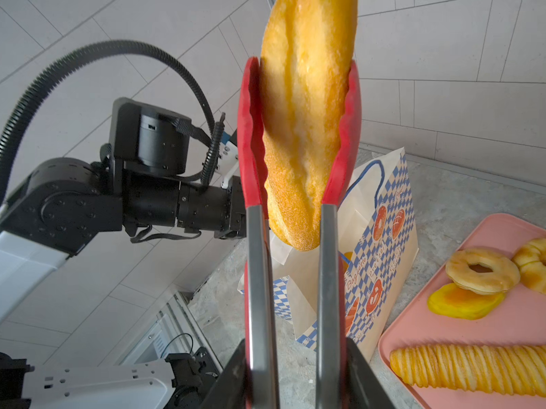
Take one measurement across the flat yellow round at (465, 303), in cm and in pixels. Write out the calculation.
Real span ≈ 4.7 cm
Edges: (463, 318), (468, 290)
Span in pixels = √((468 - 463)² + (318 - 290)²) = 28 px
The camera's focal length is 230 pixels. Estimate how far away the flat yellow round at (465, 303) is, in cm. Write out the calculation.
Depth = focal length × real span / span in pixels = 230 × 4.7 / 28 = 38.6 cm
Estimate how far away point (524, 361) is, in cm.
34.0
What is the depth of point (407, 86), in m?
0.543
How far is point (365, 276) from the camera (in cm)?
31.3
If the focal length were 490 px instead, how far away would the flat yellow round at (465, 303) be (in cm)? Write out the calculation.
Depth = focal length × real span / span in pixels = 490 × 4.7 / 28 = 82.2 cm
